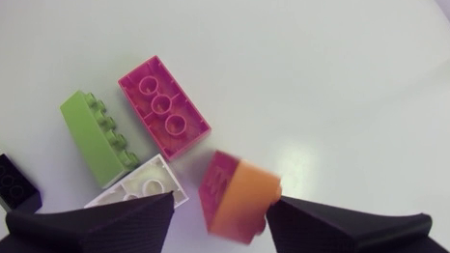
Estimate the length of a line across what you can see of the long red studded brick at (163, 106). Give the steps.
Actual span: about 3.1 cm
Endpoints: (142, 121), (184, 92)
Span in the image = sqrt((184 - 142)^2 + (121 - 92)^2) = 51 px
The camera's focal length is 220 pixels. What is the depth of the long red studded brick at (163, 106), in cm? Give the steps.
Distance from the camera = focal length * actual span / span in the image = 220 * 3.1 / 51 = 13.4 cm
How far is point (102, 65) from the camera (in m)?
0.152
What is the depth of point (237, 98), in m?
0.155
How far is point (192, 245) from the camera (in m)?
0.138
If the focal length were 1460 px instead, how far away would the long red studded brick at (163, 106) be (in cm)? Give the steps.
Distance from the camera = focal length * actual span / span in the image = 1460 * 3.1 / 51 = 88.7 cm
